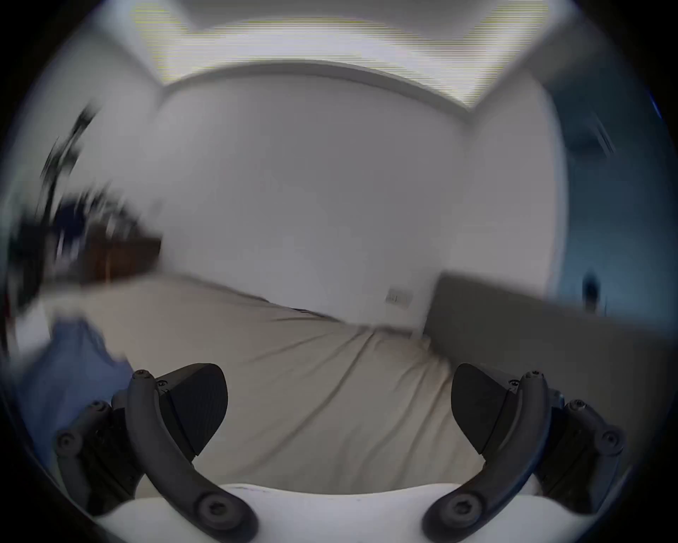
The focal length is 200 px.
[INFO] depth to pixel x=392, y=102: 119.1 cm.
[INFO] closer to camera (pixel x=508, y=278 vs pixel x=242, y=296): Pixel x=508, y=278.
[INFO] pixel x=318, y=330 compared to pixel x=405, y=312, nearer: Pixel x=318, y=330.
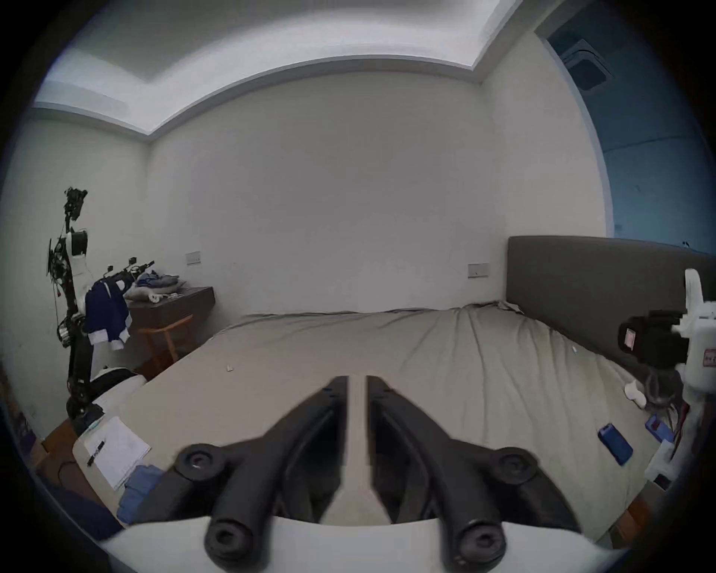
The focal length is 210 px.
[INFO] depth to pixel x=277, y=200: 131.5 cm.
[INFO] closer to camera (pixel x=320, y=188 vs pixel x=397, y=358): Pixel x=397, y=358.
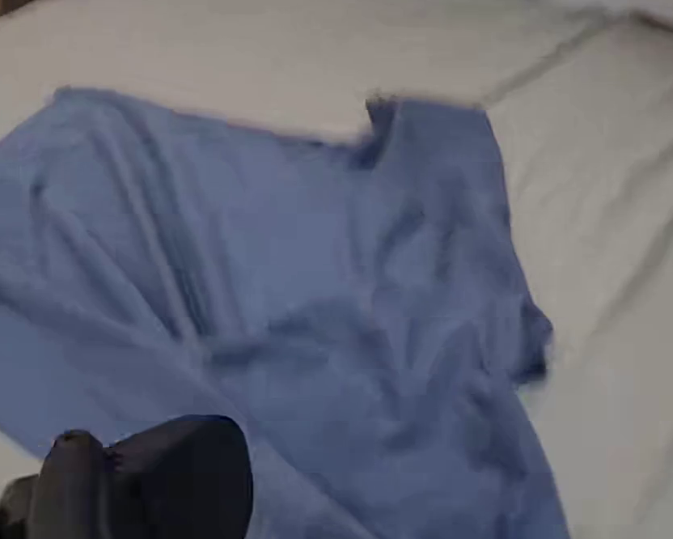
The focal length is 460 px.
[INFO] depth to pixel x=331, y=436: 27.1 cm.
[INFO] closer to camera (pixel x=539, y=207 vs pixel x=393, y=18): Pixel x=539, y=207.
